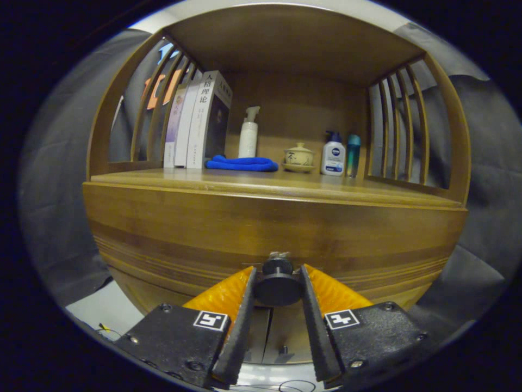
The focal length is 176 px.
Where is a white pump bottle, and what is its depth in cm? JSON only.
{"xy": [333, 153], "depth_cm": 48.7}
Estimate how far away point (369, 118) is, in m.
0.457
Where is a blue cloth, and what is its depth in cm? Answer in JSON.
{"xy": [242, 164], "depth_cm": 39.1}
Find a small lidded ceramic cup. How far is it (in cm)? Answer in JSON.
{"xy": [299, 156], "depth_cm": 46.6}
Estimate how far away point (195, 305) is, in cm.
7.7
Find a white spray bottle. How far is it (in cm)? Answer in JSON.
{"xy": [248, 133], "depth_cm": 46.6}
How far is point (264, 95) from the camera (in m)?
0.474
